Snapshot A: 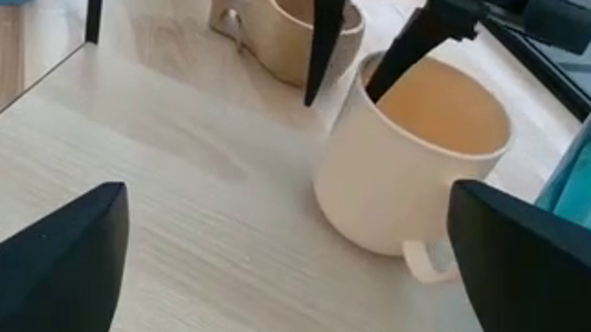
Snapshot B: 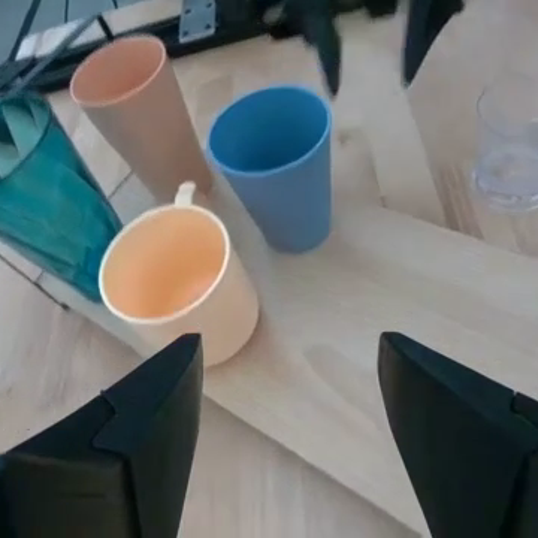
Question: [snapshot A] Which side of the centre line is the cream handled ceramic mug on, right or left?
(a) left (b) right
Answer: (b) right

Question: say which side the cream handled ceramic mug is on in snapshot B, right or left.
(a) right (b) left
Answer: (b) left

